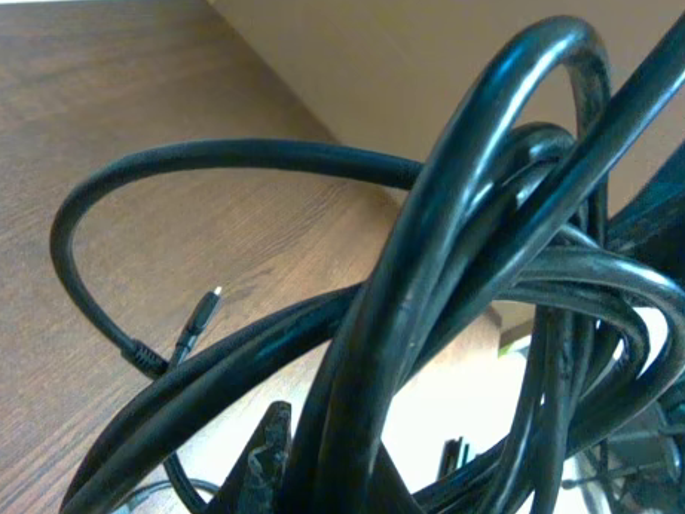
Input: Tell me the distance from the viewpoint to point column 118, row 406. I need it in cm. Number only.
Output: 37.6
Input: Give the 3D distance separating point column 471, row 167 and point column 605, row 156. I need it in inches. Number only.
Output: 1.2
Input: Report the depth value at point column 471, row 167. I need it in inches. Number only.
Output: 2.6
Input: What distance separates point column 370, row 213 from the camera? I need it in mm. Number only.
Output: 802
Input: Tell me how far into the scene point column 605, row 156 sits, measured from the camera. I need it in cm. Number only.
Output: 8.0
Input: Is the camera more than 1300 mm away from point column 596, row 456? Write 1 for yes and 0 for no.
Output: 1
